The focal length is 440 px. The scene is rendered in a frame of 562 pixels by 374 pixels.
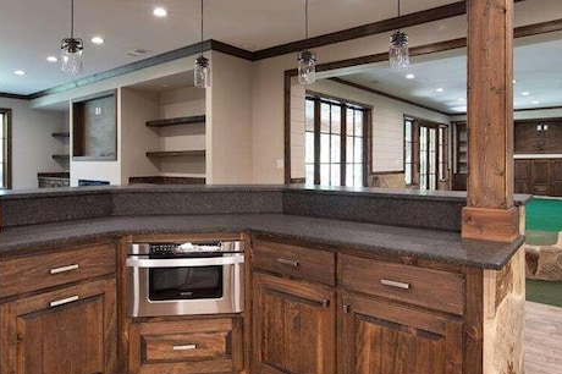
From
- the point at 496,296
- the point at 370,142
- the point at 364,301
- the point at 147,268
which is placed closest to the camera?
the point at 496,296

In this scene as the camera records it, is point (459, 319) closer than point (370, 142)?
Yes

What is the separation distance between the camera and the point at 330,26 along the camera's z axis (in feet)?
15.0

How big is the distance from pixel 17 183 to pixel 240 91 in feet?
22.3

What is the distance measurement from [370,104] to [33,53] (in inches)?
212

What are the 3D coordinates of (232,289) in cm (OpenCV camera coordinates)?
(-27, 57, 245)

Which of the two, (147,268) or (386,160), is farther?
(386,160)

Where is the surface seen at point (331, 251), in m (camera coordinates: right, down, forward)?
(0.25, 0.31, 2.10)

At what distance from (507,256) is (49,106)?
9.79 meters

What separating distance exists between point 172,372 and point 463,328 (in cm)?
159

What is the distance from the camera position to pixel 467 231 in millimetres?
2143

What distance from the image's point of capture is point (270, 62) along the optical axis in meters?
5.48

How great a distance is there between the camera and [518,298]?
206 centimetres

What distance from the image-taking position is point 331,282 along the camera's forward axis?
210cm

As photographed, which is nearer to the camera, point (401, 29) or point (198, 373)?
point (198, 373)

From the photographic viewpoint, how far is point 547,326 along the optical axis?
338 centimetres

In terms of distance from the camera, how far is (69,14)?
435cm

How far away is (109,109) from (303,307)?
5.83 meters

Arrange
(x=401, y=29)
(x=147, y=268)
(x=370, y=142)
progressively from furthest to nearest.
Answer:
(x=370, y=142), (x=401, y=29), (x=147, y=268)

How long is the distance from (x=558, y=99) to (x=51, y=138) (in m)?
11.8

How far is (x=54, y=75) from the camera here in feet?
24.2

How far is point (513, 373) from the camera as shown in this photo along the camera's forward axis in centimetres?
192

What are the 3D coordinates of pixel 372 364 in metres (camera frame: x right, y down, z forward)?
(0.41, 0.80, 1.96)
